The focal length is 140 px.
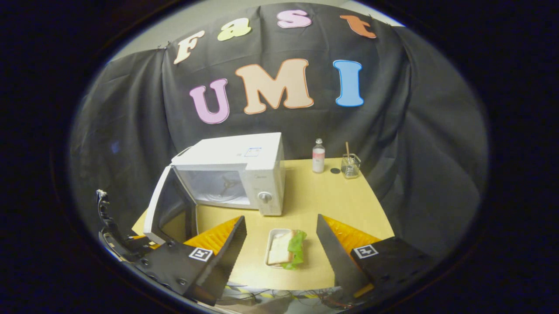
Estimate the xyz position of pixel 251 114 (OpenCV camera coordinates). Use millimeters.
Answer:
(-156, -290, 714)

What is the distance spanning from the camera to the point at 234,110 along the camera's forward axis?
71.1 centimetres

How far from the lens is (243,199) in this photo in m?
0.529

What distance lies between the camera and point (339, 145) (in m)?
0.754

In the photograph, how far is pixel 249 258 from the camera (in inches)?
12.92

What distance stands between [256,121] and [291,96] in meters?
0.254

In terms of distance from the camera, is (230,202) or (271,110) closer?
(230,202)

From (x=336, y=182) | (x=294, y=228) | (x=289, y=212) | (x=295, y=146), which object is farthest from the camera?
(x=295, y=146)

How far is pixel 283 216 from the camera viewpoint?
489 millimetres

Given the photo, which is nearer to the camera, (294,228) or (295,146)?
(294,228)

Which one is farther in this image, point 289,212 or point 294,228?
point 289,212

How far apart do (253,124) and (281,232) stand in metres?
0.628

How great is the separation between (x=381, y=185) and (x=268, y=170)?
0.877 meters

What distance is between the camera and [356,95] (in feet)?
1.865

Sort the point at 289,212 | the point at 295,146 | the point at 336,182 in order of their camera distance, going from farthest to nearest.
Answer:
1. the point at 295,146
2. the point at 336,182
3. the point at 289,212

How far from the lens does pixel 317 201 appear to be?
537 mm

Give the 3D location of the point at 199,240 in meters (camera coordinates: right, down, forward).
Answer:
(-0.067, 0.075, 0.082)

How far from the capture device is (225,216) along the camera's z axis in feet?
1.660

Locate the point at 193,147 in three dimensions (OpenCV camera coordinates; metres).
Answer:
(-0.425, -0.073, 0.587)

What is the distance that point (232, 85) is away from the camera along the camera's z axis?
2.045 feet

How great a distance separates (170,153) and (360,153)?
1.391 meters

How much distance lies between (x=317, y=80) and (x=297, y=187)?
601 millimetres

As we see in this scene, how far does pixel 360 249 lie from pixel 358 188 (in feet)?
1.927
